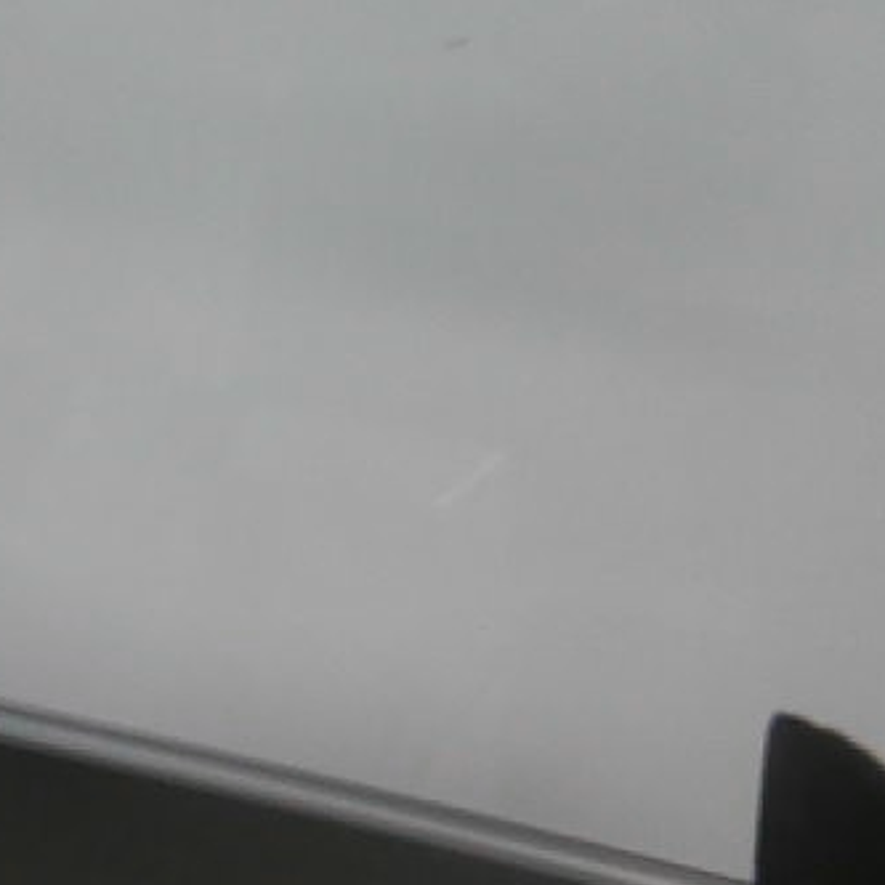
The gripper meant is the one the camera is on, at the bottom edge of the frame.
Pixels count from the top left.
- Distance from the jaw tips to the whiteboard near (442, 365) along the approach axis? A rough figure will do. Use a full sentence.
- The approach-axis offset between the TCP and the whiteboard is 25 cm.
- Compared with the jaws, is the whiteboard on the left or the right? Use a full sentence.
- To bring the tool in line with the whiteboard, nudge it right.
